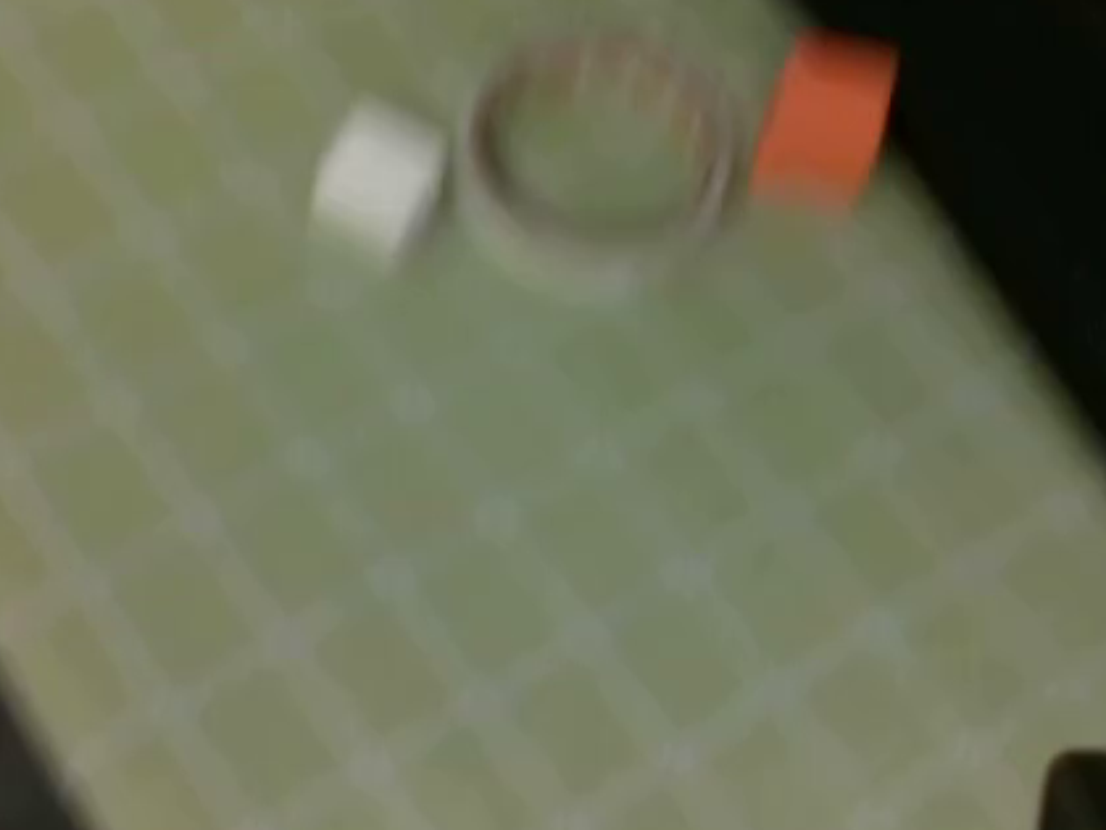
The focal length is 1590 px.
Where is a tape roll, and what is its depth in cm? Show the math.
Pixel: (593, 254)
Endpoints: (462, 166), (736, 166)
Span in pixels = 736 - 462 = 274 px
Actual span ~ 9.4 cm
Distance from the camera = focal length * actual span / span in pixels = 1590 * 9.4 / 274 = 54.5 cm
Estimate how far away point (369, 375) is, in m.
0.517
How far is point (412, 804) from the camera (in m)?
0.480
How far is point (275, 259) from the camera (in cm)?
52.6
